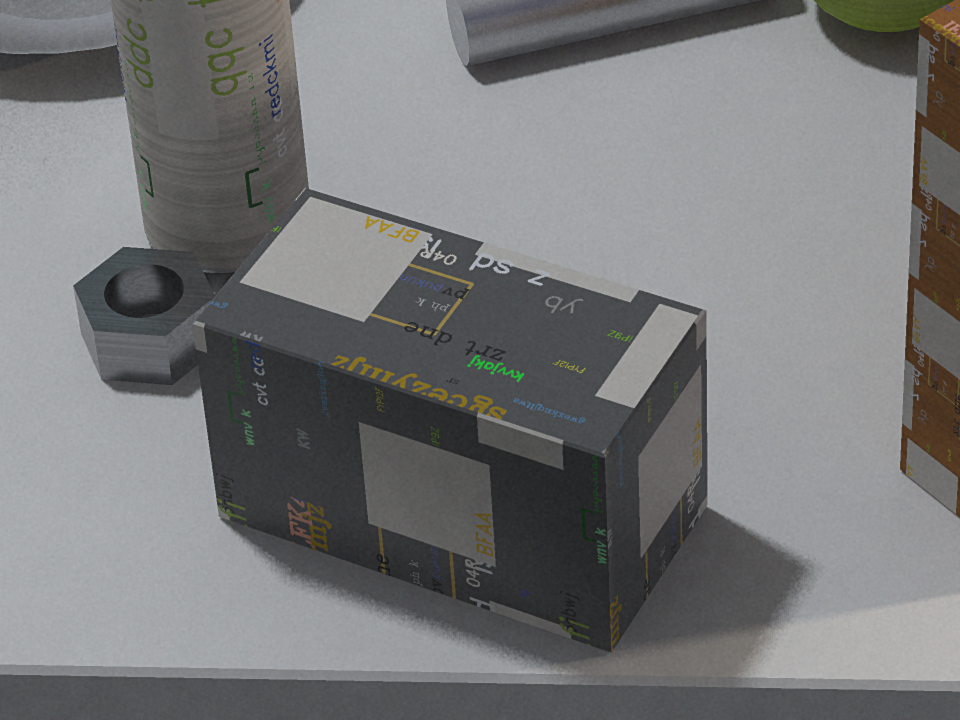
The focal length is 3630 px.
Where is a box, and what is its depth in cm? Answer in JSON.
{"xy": [457, 415], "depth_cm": 97.4}
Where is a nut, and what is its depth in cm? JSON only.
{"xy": [137, 295], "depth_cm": 111.5}
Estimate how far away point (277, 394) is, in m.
1.00
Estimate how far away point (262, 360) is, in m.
1.00
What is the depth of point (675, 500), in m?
1.02
